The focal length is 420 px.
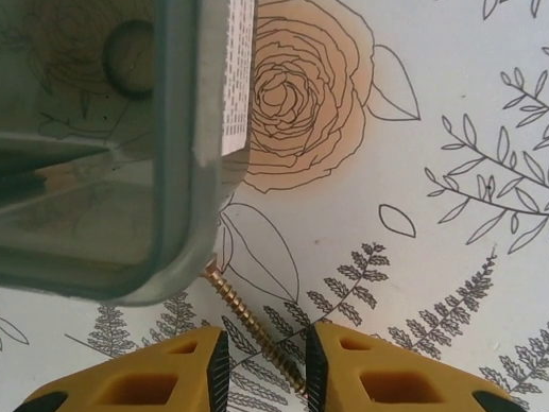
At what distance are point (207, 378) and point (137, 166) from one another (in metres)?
0.04

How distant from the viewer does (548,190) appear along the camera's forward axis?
3.16 inches

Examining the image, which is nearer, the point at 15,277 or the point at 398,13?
the point at 15,277

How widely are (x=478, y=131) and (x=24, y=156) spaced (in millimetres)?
91

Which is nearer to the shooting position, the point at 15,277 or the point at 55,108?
the point at 15,277

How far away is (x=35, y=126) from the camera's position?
3.56 inches

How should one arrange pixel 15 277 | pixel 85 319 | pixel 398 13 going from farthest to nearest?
1. pixel 85 319
2. pixel 398 13
3. pixel 15 277

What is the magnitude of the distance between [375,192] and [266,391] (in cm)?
5.3

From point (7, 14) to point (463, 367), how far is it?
4.84 inches

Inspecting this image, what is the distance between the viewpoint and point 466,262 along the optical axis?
86mm

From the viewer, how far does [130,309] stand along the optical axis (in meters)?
0.10

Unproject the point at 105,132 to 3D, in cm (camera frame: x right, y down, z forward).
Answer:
(-3.6, -1.6, 8.8)

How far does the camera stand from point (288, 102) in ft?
0.27

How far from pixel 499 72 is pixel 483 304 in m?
0.05

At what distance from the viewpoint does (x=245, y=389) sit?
0.328 ft

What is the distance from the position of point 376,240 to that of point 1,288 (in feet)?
0.30

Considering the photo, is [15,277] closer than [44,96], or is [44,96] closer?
[15,277]

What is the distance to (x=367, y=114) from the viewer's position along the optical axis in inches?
3.21

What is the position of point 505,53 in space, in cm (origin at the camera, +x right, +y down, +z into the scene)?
(4.2, -2.8, 7.6)

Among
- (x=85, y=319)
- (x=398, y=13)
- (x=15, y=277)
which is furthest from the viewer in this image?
(x=85, y=319)

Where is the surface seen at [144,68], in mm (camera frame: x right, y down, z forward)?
(-27, -28, 84)

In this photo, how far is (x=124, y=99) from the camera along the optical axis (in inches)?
3.39

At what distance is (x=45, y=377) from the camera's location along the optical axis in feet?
0.35
